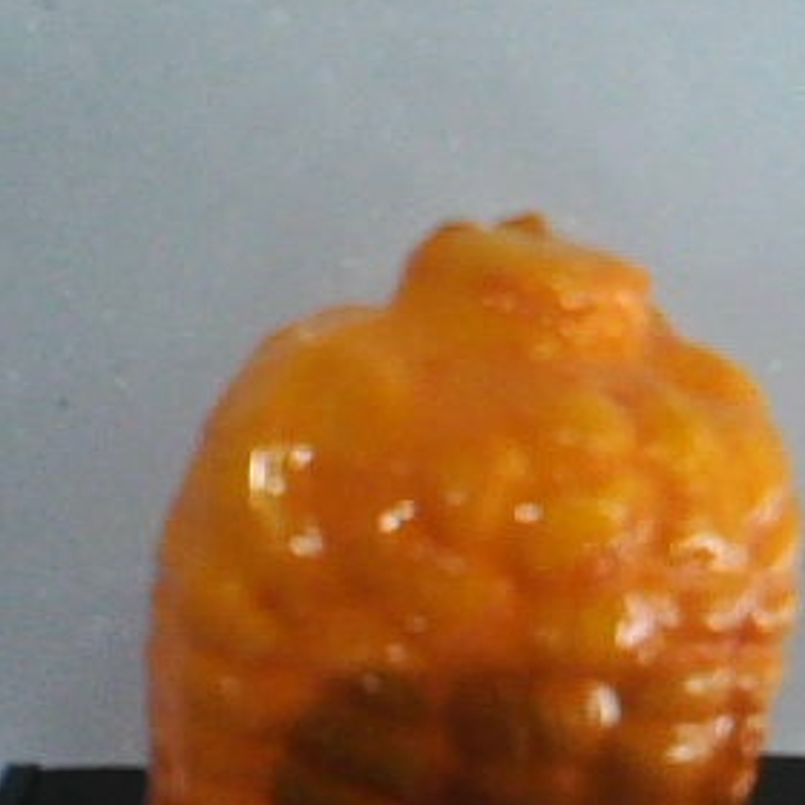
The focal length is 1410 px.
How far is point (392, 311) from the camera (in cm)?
8.8
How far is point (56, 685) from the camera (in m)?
0.133
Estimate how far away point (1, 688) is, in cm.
13.3
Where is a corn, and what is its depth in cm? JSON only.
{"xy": [475, 608], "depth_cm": 8.1}
